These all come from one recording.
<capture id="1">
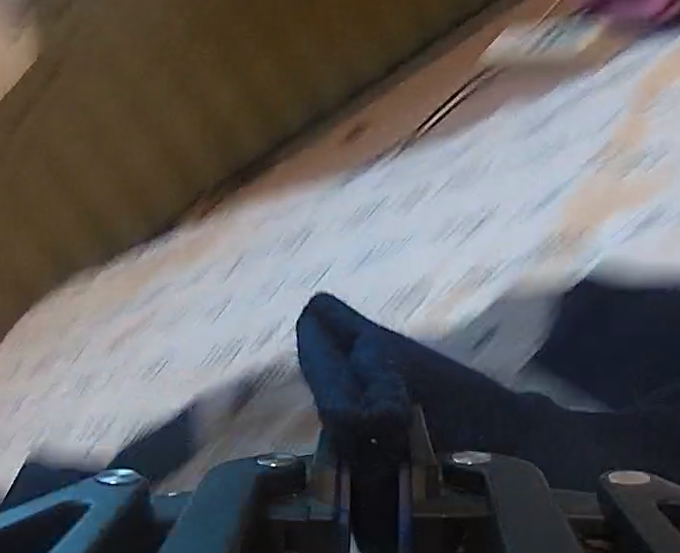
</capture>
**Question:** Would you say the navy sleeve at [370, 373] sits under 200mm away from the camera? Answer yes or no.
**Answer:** Yes

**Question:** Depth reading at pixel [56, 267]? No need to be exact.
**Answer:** 1037mm

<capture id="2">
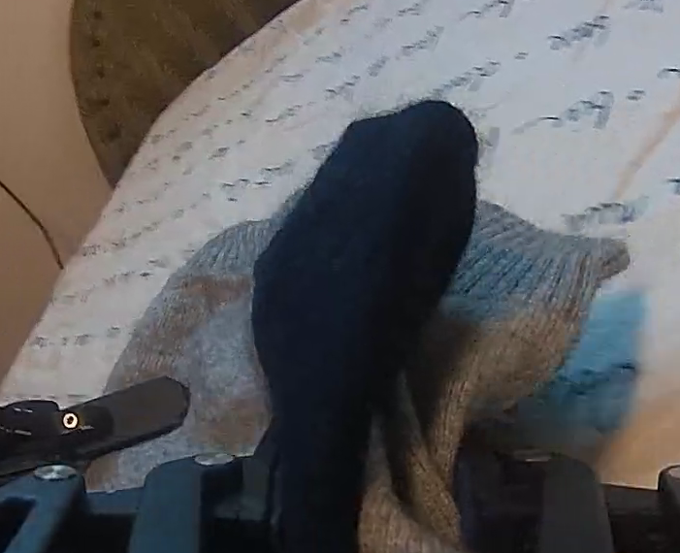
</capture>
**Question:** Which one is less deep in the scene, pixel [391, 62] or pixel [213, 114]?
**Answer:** Pixel [391, 62]

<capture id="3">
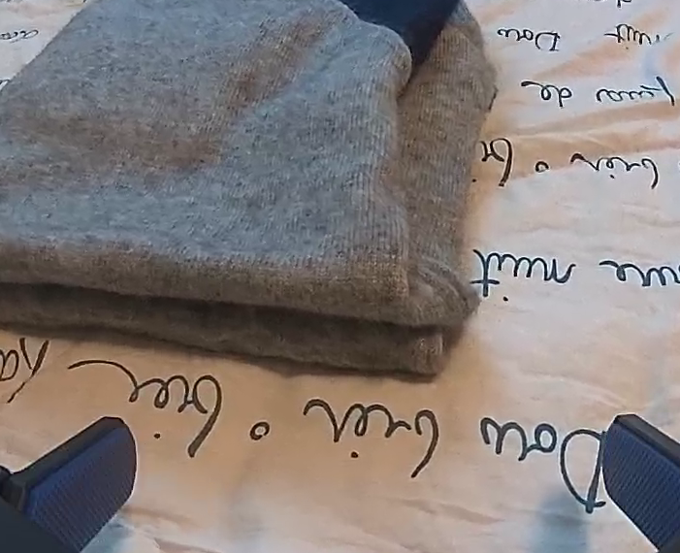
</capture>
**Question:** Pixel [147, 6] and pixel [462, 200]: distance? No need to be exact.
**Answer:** 180mm

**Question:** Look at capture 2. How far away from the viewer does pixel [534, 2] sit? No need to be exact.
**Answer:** 377mm

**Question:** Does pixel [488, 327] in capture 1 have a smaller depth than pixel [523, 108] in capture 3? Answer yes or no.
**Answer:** No

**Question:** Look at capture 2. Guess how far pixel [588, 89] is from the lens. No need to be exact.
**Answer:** 290mm

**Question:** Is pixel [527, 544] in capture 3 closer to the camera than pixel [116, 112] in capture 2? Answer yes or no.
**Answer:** Yes

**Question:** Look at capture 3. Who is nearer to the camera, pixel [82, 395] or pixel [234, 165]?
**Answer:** Pixel [82, 395]

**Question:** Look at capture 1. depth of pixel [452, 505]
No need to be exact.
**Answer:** 94mm

